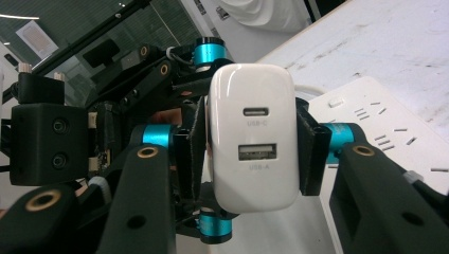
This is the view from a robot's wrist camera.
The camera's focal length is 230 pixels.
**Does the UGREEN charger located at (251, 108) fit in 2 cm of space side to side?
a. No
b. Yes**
a

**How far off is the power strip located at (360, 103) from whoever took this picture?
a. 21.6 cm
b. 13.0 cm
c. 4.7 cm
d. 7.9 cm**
a

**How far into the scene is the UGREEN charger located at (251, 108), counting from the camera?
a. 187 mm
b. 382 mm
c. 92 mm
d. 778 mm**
c

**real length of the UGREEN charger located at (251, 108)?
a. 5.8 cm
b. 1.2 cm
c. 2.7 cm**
a

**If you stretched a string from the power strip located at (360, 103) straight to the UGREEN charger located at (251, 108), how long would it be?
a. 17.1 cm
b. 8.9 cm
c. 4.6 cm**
a

